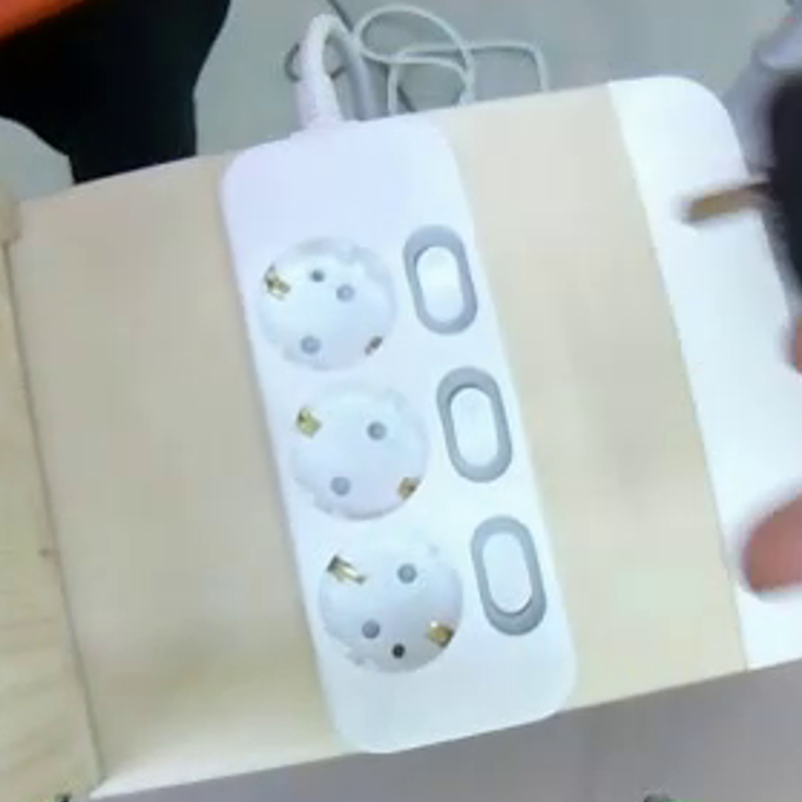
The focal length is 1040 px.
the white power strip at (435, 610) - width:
7 cm.
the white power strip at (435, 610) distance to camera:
28 cm.
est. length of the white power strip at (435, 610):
18 cm.
